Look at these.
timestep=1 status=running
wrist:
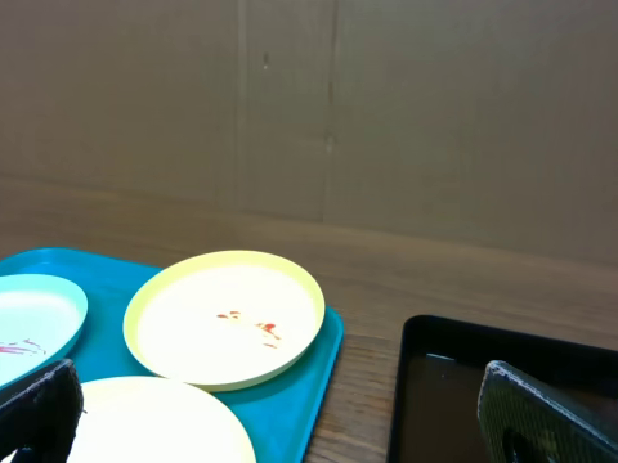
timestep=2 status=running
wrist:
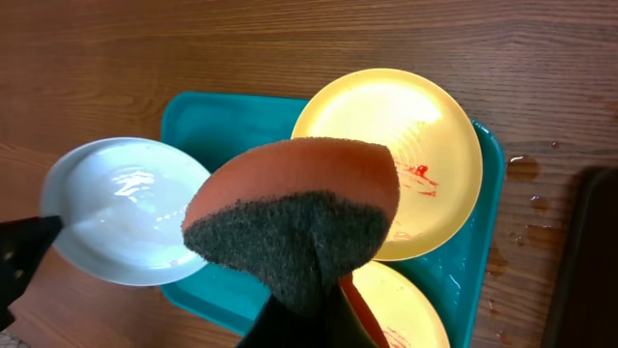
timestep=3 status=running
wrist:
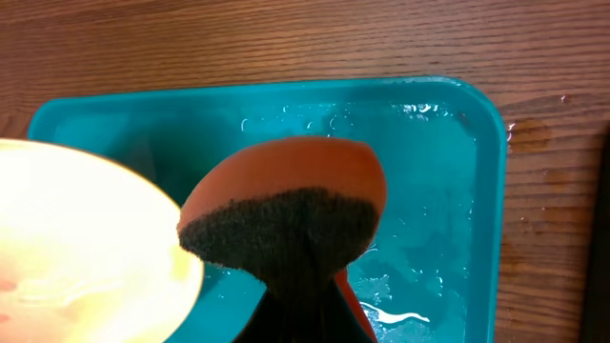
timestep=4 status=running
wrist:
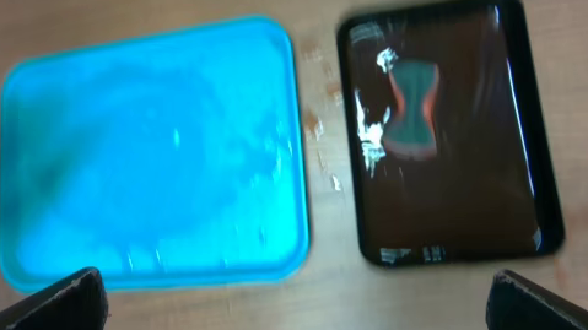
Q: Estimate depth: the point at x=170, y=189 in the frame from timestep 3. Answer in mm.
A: Its depth is about 282 mm.
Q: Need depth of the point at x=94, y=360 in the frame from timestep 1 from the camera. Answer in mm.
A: Its depth is about 349 mm.
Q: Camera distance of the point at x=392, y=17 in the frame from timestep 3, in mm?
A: That's 216 mm.
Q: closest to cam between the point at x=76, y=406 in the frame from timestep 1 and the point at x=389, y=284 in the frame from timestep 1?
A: Should be the point at x=76, y=406 in the frame from timestep 1.
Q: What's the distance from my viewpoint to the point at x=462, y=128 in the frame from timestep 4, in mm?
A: Roughly 416 mm from the viewpoint.
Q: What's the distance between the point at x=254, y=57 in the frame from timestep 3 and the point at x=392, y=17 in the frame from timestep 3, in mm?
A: roughly 106 mm
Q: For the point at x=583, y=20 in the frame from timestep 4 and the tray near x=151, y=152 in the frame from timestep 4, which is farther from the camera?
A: It would be the tray near x=151, y=152 in the frame from timestep 4.
